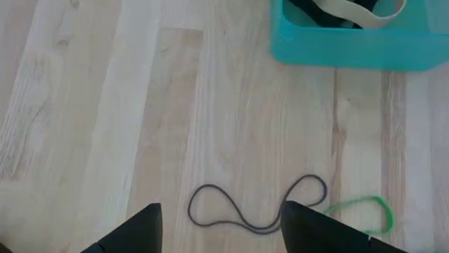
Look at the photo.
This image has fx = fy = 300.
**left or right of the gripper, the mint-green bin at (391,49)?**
Right.

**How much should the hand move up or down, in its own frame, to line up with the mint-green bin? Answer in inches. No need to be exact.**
2 in up.

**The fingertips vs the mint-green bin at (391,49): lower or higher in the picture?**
Lower.

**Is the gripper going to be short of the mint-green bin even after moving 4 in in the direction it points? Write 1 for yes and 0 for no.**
1

